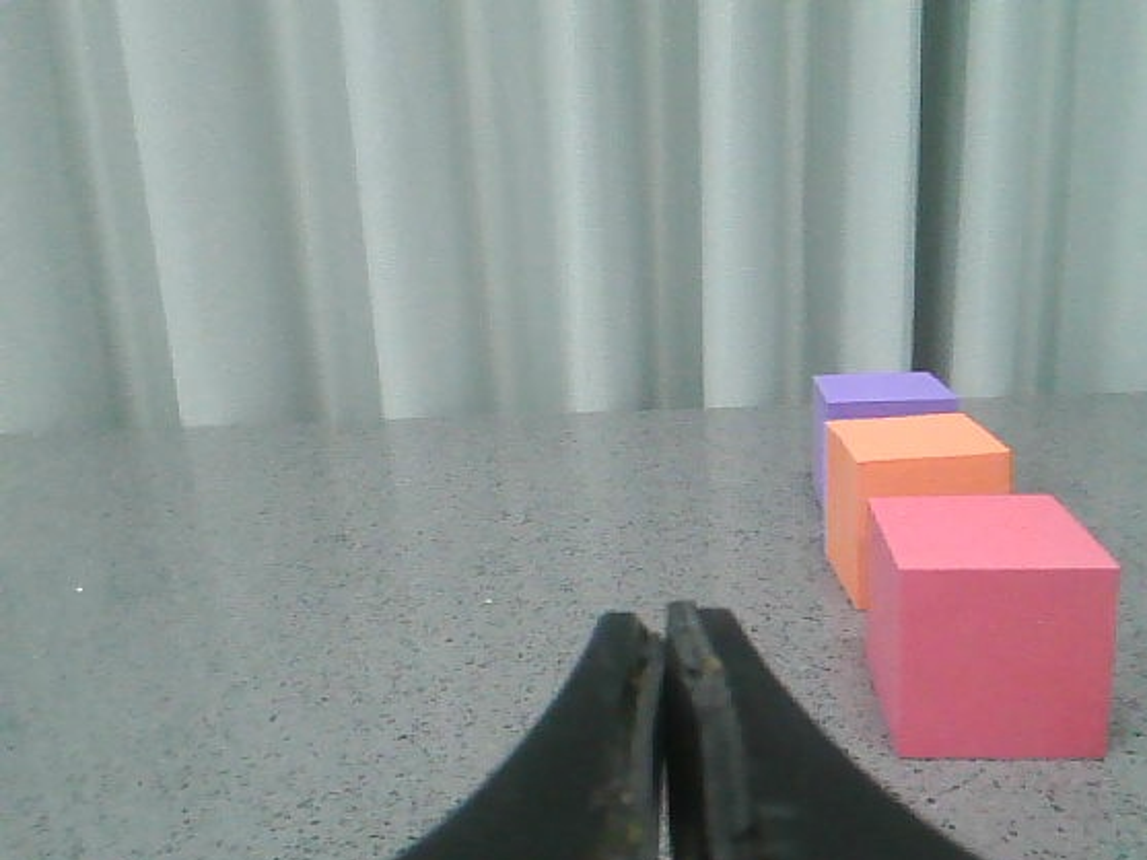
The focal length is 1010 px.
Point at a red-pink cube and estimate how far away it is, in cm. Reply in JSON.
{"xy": [991, 636], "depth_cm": 28.6}
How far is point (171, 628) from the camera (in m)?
0.408
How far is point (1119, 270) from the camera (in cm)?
71.1
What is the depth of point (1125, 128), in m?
0.685
